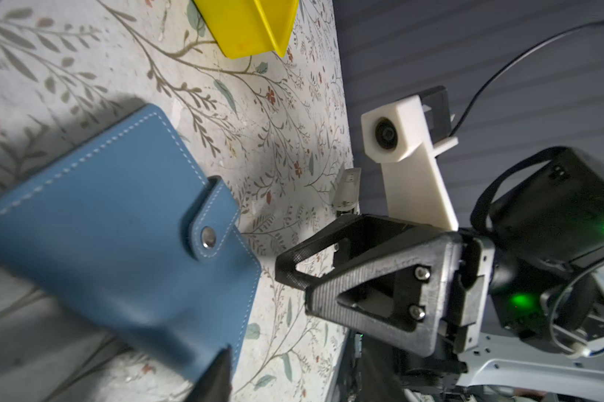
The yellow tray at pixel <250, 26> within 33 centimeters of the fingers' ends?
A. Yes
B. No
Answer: A
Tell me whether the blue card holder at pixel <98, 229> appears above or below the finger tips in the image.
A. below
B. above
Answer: B
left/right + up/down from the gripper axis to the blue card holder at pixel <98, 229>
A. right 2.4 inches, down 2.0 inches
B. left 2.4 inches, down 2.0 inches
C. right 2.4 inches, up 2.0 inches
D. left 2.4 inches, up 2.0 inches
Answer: D
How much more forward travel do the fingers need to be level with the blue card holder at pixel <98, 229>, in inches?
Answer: 0.2 inches.
